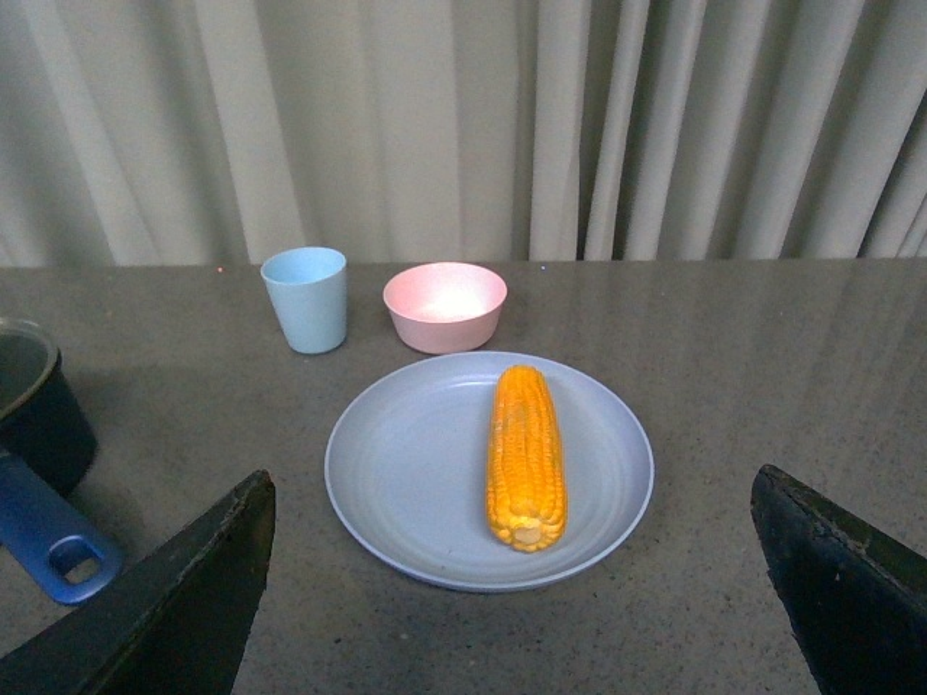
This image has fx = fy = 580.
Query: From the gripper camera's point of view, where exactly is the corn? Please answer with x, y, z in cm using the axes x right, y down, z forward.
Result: [3.7, 7.8, 34.3]
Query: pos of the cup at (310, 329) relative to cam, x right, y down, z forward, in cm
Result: [-14.0, -2.3, 52.9]
